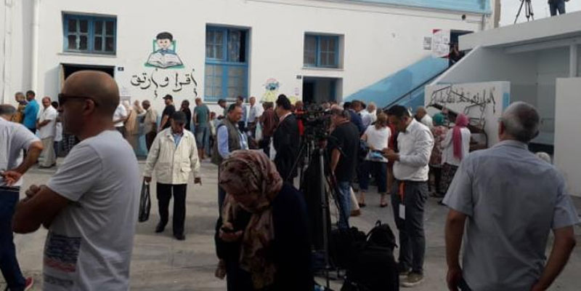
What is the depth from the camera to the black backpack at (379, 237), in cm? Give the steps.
Edge pixels: (366, 239), (395, 239)
Actual size across the line of sight ~ 24.5 cm
Size in pixels = 395 - 366 = 29 px
Focal length ~ 580 px
Depth = focal length * actual size / size in pixels = 580 * 24.5 / 29 = 490.0 cm
